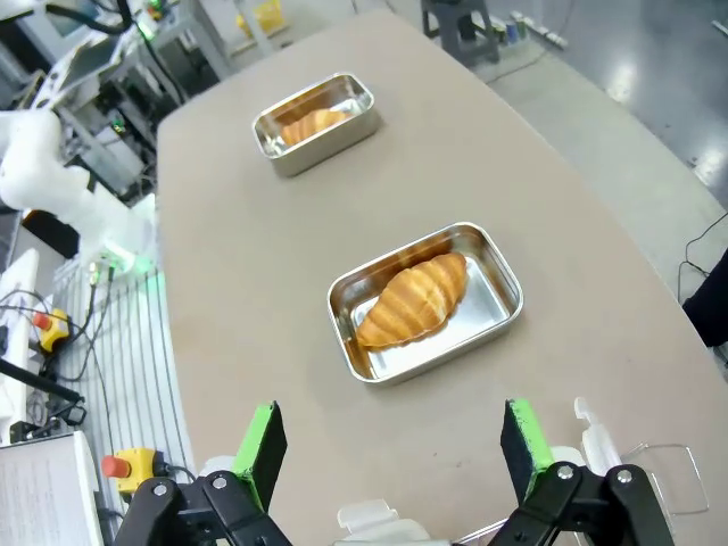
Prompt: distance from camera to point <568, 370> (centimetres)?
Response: 38.1 centimetres

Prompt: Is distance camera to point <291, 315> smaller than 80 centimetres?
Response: yes

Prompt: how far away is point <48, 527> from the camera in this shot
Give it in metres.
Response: 0.508 metres

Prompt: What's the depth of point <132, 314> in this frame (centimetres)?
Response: 77.5 centimetres

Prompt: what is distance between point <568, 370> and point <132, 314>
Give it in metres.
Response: 0.803 metres

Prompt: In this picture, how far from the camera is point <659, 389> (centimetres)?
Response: 33.9 centimetres

